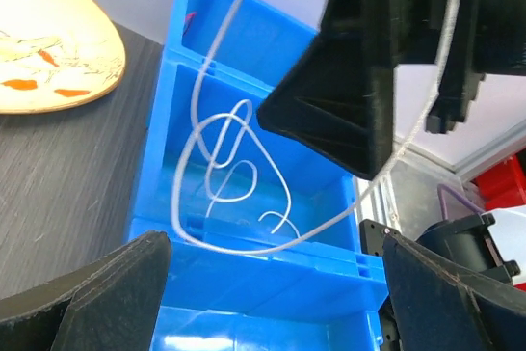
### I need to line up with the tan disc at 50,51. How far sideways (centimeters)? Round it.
Probably 22 cm left.

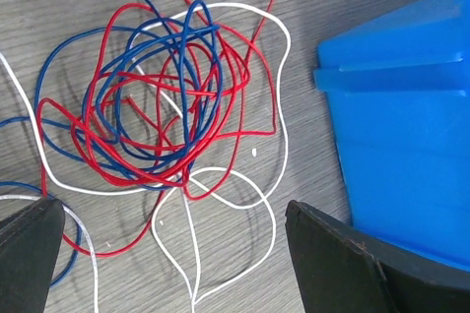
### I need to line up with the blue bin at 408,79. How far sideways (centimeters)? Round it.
Probably 13 cm right.

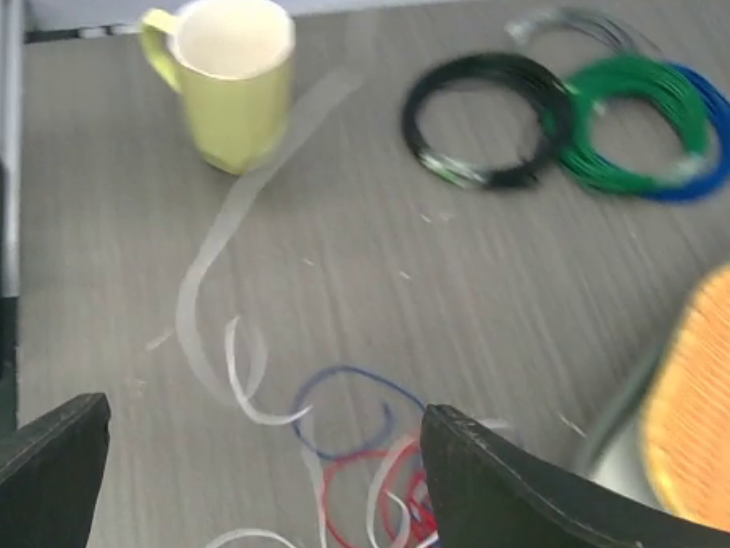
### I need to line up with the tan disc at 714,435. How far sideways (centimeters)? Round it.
Probably 25 cm right.

